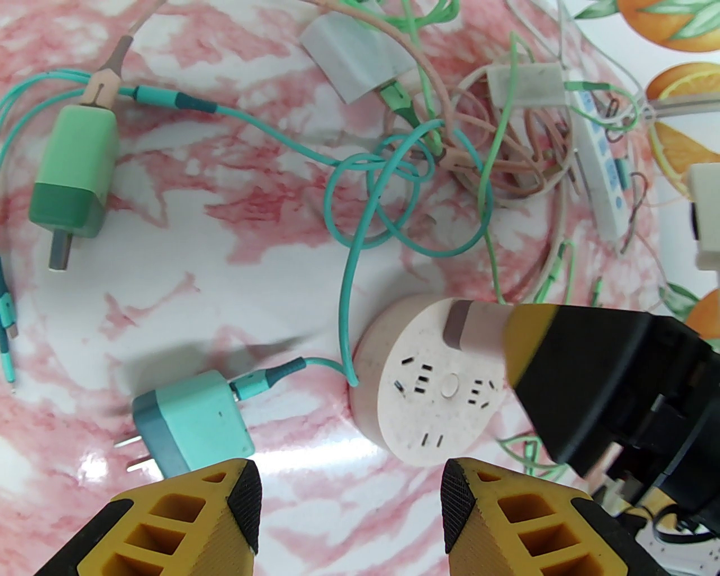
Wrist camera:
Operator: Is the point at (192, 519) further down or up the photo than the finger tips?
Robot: down
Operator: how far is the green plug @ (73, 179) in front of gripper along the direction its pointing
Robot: 49mm
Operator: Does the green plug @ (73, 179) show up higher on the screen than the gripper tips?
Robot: yes
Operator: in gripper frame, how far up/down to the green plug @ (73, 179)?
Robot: 71mm up
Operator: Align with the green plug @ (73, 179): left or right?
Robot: left
